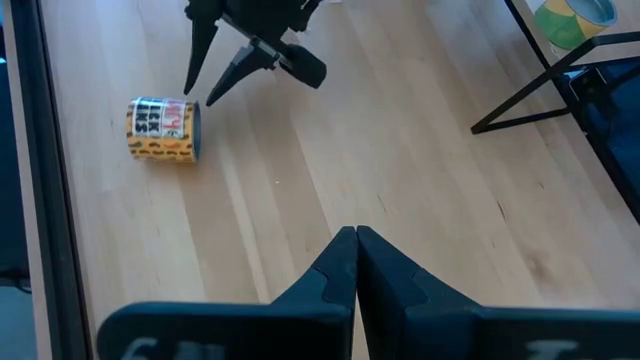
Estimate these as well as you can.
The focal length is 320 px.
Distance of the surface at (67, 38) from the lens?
0.372m or so.
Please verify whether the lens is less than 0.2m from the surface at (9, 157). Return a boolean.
False
